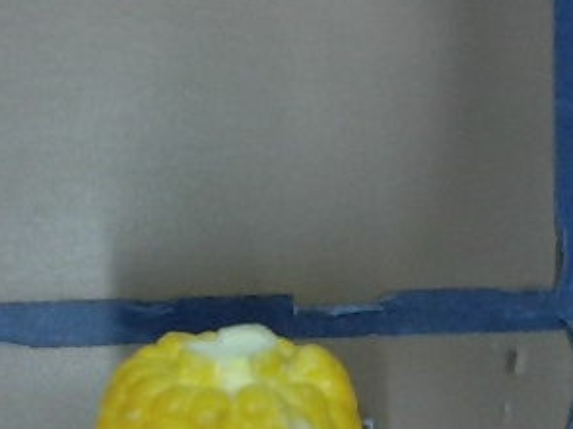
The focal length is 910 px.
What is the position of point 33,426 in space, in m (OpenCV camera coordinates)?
(-0.055, 0.046, 0.202)

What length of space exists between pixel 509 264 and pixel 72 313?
94 mm

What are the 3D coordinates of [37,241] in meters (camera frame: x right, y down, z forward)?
(-0.053, 0.006, 0.196)

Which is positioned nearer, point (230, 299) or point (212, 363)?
point (212, 363)

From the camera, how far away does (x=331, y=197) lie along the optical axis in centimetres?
19.3

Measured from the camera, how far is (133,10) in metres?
0.185

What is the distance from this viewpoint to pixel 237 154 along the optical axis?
19.2 cm

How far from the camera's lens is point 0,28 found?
18.6cm

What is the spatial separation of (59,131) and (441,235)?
0.274 feet

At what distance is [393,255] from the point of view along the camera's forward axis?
7.65 inches

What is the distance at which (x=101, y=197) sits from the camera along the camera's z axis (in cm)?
19.4

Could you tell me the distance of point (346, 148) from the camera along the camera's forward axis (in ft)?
0.624

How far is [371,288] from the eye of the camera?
0.643 feet

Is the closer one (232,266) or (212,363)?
(212,363)

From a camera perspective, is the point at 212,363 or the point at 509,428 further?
the point at 509,428

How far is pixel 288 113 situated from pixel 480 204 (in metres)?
0.045

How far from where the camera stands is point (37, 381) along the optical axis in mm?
201

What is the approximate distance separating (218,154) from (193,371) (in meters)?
0.046

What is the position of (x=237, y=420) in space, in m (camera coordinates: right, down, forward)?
(-0.009, 0.037, 0.168)

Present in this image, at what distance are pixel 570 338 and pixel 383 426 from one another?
0.146 ft
